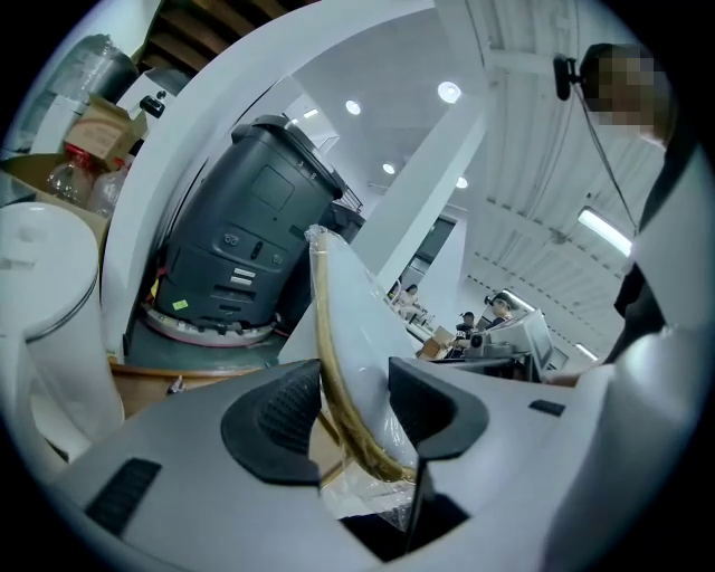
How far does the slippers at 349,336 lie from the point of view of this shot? 0.105 m
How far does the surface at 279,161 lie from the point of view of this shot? 0.526 m
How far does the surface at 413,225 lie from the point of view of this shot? 0.731 m
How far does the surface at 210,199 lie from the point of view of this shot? 0.457 m
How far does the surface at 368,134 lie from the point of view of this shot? 3.998 m
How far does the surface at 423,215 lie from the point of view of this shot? 0.748 m
